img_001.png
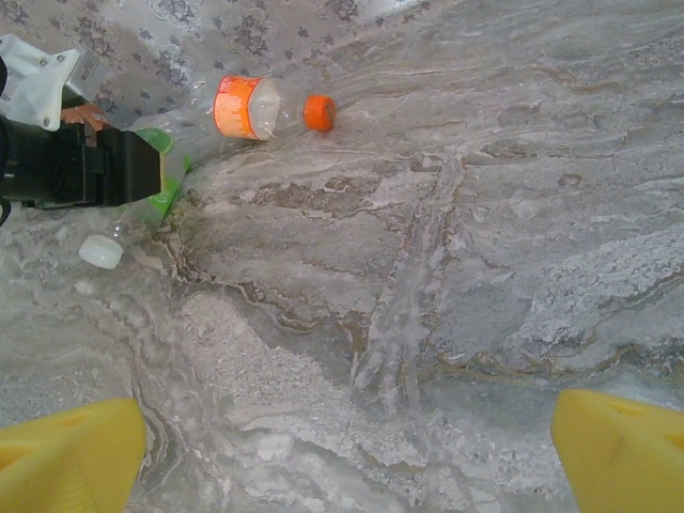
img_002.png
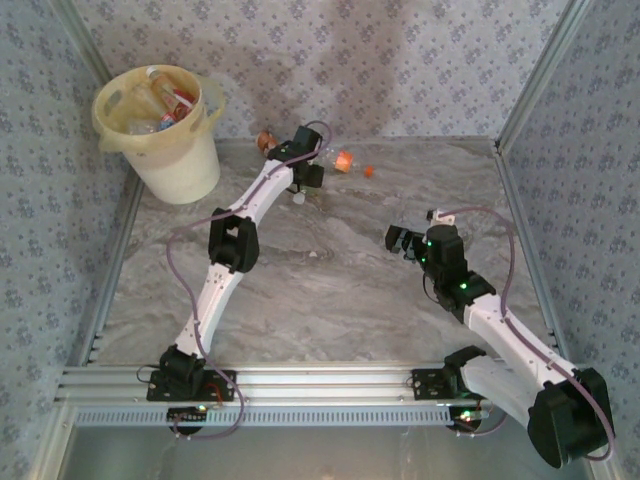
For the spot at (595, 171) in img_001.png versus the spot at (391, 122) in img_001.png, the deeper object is the spot at (391, 122) in img_001.png.
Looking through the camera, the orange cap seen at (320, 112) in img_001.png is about 37.3 cm away.
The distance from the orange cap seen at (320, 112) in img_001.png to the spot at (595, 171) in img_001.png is 22.5 cm.
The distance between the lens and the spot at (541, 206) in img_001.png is 27.7 cm.
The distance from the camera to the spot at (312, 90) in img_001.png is 44.4 cm.
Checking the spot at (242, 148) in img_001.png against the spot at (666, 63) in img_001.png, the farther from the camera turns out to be the spot at (242, 148) in img_001.png.
